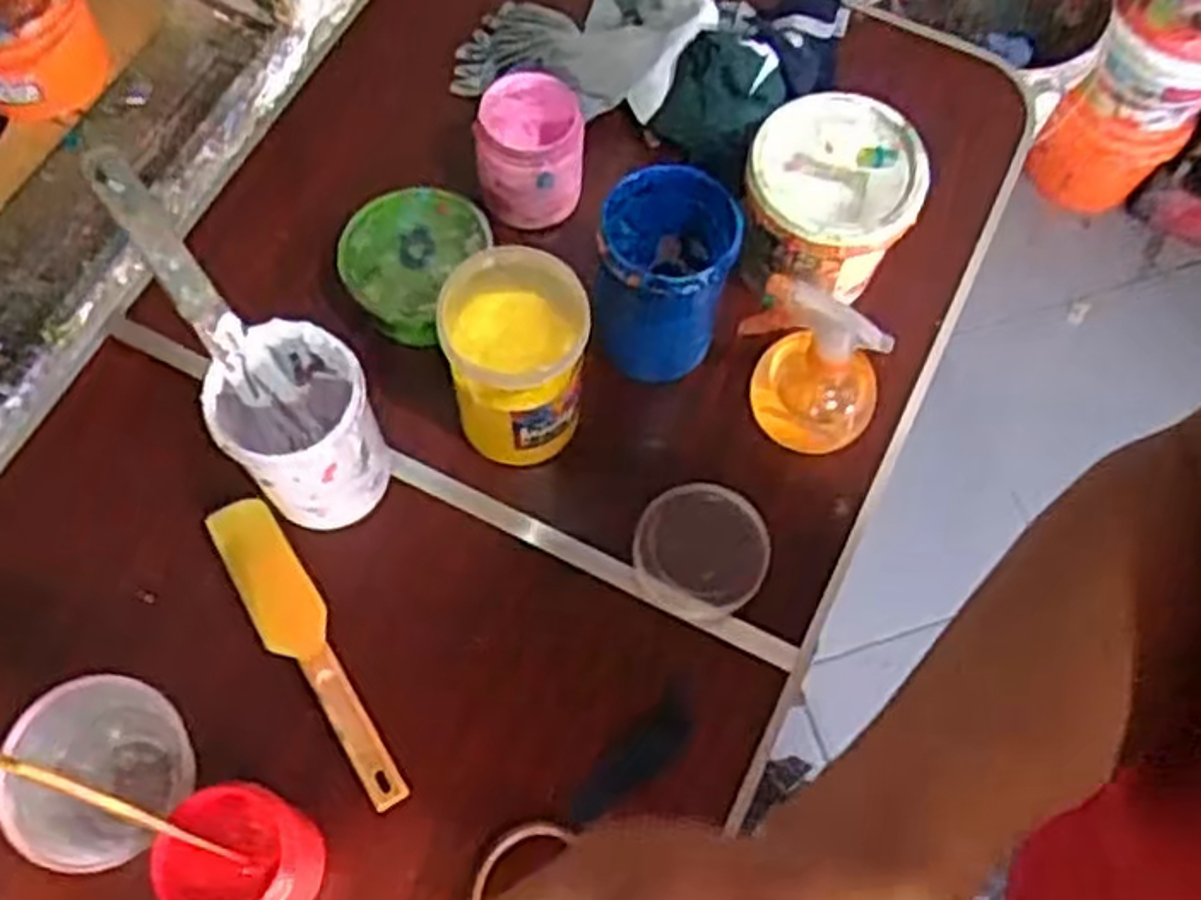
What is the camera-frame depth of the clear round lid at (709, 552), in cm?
82.4
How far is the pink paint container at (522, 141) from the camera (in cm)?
89.0
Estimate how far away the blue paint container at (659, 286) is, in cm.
80.7
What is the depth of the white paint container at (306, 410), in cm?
75.9
